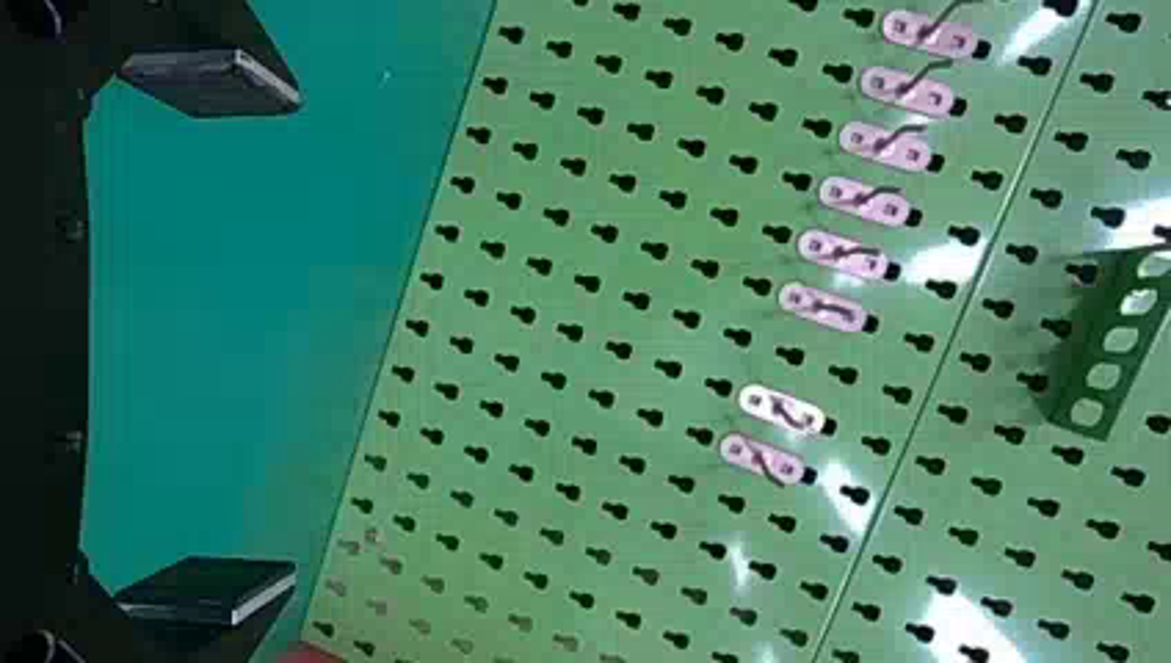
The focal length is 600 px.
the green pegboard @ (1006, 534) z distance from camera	64.4 centimetres.
